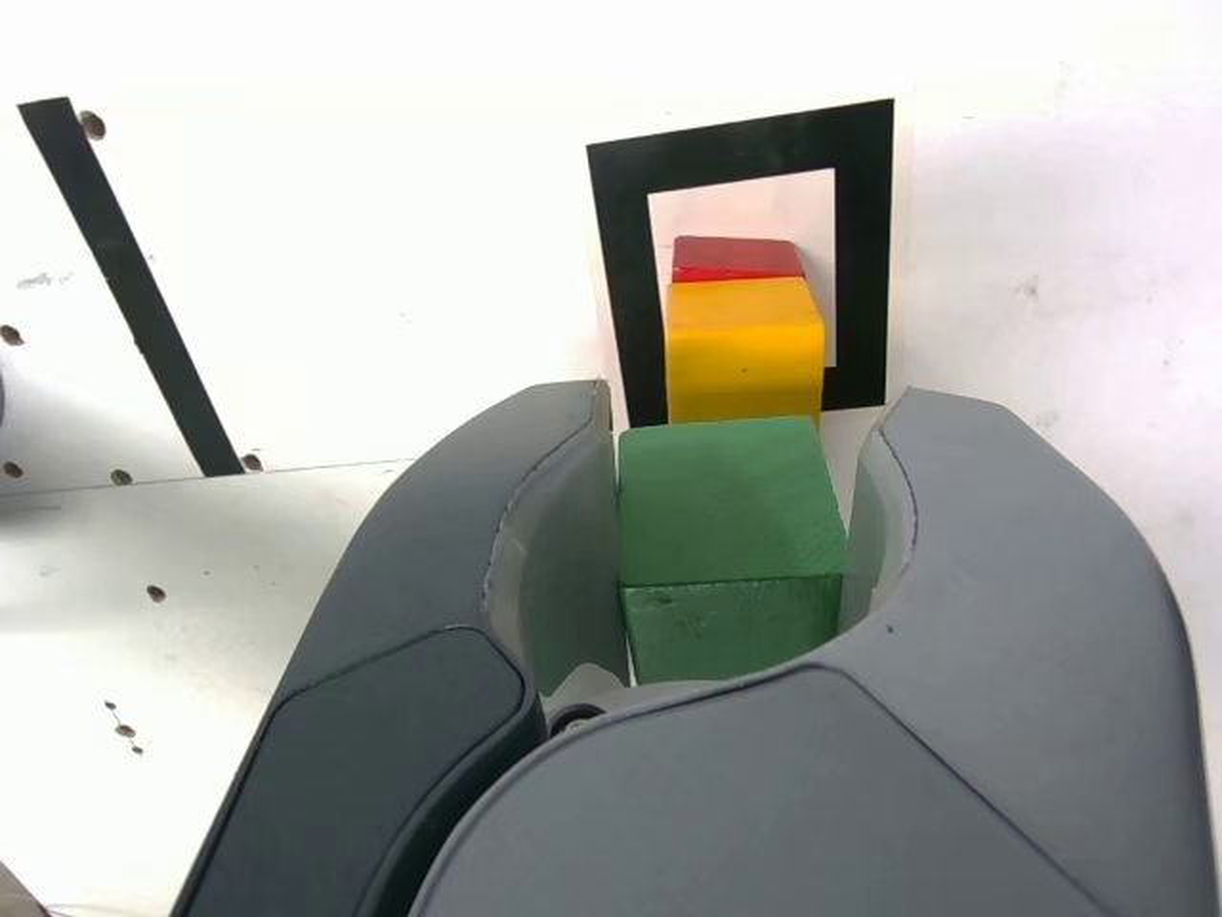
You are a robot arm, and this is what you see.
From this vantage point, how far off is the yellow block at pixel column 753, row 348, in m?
0.194 metres
